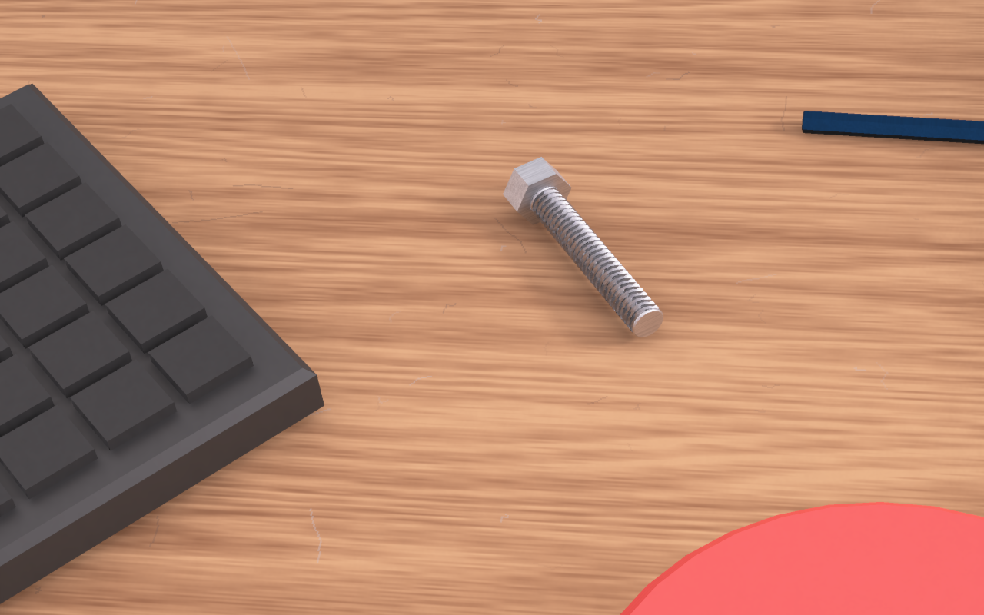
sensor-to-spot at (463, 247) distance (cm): 46.3
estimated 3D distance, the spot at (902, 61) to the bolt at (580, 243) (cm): 10.4
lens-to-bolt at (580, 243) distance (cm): 44.6
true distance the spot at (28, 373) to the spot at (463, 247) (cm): 10.3
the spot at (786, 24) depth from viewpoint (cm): 50.7
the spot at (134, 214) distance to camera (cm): 46.1
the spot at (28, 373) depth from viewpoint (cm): 42.5
